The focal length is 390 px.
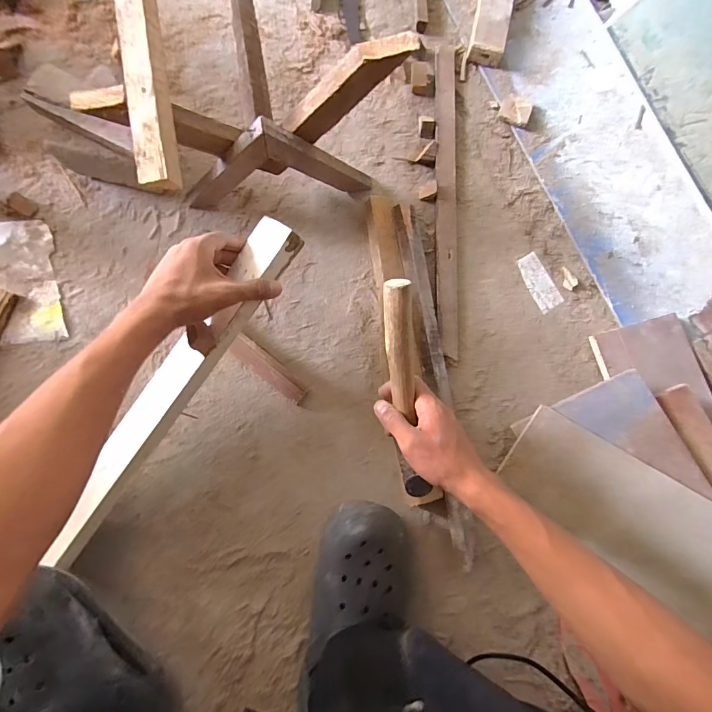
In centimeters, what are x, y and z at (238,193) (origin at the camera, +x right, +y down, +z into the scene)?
(-17.2, -23.8, 57.0)

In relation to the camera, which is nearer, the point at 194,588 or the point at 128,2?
the point at 128,2

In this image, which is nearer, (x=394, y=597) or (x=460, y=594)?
(x=394, y=597)

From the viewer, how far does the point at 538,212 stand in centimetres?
59.9

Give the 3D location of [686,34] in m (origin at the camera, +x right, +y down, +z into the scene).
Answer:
(0.477, -0.465, 0.560)

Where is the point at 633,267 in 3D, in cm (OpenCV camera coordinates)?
(41.9, -13.3, 58.6)

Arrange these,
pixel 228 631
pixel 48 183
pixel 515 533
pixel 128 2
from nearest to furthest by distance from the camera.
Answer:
pixel 515 533
pixel 128 2
pixel 228 631
pixel 48 183

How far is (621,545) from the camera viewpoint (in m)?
0.494

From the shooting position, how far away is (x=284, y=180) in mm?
579

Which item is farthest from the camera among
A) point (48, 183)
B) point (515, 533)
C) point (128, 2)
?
point (48, 183)

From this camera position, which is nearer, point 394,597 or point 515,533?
point 515,533

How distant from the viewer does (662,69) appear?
1.943 ft

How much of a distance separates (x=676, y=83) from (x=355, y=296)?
0.585 meters

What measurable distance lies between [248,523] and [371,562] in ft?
0.561

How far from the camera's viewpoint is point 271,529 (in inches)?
20.34

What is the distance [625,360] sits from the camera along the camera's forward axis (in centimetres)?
55.2

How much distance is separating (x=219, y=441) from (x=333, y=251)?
1.025ft

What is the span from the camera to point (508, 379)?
0.562 meters

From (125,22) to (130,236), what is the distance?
0.246m

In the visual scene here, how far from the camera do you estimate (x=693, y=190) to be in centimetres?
60.8

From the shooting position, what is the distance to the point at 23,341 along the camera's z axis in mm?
521

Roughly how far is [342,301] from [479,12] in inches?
19.37

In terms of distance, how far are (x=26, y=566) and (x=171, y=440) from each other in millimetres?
277
